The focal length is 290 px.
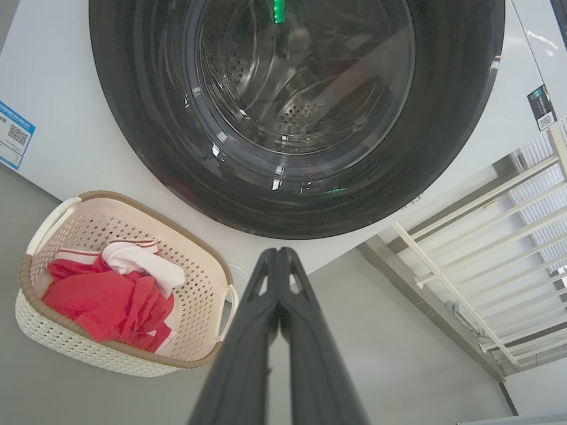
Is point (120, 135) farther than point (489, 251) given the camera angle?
No

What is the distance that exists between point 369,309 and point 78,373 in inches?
44.77

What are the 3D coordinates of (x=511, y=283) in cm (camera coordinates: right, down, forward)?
(158.4, 49.4, 190.5)

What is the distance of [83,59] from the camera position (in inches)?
14.86

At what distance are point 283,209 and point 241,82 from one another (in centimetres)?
20.0

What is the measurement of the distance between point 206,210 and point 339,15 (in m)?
0.327

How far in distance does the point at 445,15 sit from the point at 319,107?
7.24 inches

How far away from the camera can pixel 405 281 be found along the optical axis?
171.6 centimetres

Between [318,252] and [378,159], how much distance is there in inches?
8.53

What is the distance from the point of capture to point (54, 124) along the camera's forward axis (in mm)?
431

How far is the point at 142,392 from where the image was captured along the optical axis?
1.470ft

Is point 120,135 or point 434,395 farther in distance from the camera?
point 434,395

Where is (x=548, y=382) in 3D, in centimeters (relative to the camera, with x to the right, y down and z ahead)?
(224.5, 143.9, 221.2)

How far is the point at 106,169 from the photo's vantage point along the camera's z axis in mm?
471

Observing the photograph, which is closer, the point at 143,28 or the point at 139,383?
the point at 143,28

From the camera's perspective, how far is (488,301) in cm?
200.6

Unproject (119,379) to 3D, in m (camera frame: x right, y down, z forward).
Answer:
(-0.258, 0.263, 0.435)

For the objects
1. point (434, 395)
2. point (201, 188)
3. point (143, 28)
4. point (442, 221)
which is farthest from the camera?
point (442, 221)

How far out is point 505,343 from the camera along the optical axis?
2.263m

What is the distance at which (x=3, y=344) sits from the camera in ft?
1.188

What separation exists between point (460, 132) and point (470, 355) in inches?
95.29

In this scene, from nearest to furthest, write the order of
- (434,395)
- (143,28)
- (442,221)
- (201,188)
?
(143,28) < (201,188) < (434,395) < (442,221)

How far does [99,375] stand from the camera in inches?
16.54
